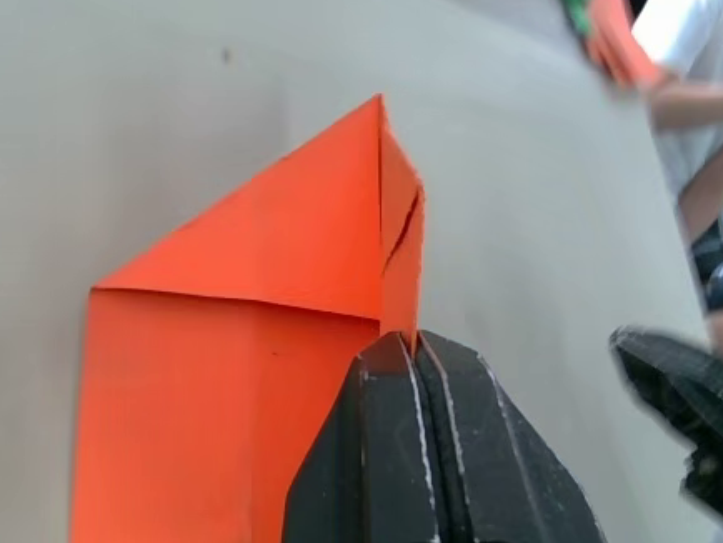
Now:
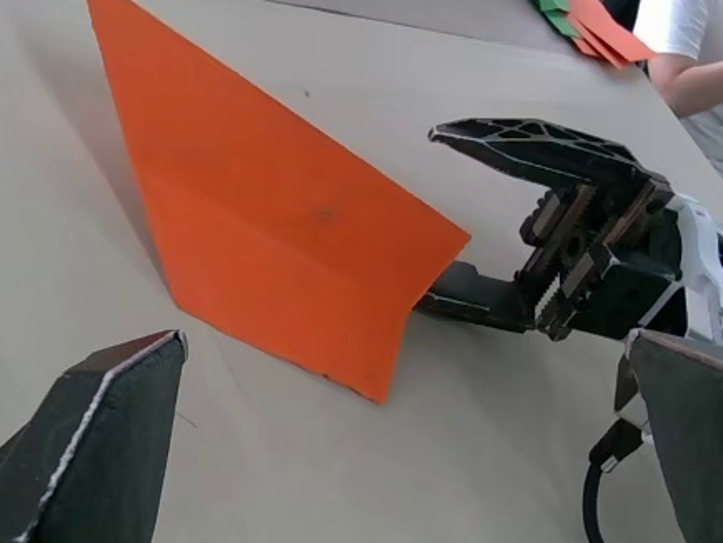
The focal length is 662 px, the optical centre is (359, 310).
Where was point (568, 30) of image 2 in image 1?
[584, 27]
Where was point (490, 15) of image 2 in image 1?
out of view
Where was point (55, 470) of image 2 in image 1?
on the gripper
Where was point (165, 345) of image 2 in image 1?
on the gripper
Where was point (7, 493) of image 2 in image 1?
on the gripper
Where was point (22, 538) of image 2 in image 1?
on the gripper
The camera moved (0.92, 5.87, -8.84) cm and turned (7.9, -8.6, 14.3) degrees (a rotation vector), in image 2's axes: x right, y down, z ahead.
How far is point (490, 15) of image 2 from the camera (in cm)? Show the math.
In image 1: out of view, so can't triangulate
Depth ≈ 53.4 cm
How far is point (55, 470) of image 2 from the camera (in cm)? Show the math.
In image 1: it moves with the camera, so can't triangulate
Depth ≈ 6.4 cm
